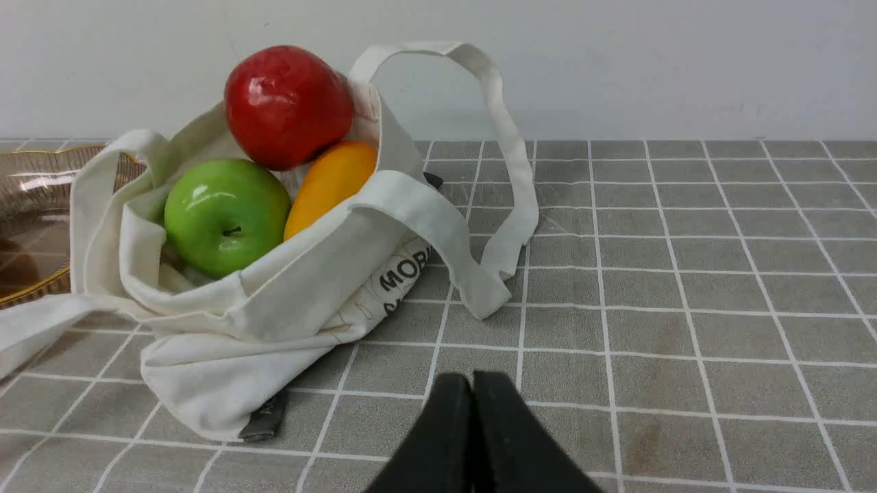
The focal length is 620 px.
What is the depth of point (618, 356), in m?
0.34
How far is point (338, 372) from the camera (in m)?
0.35
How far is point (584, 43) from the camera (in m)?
0.53
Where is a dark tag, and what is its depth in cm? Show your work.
Pixel: (264, 421)
Edges: (252, 442), (285, 390)
Apparent size = sqrt((285 - 252)^2 + (442 - 390)^2) = 62 px
Physical size ≈ 3.3 cm
Distance from the camera = focal length * physical size / apparent size = 620 * 3.3 / 62 = 33.0 cm
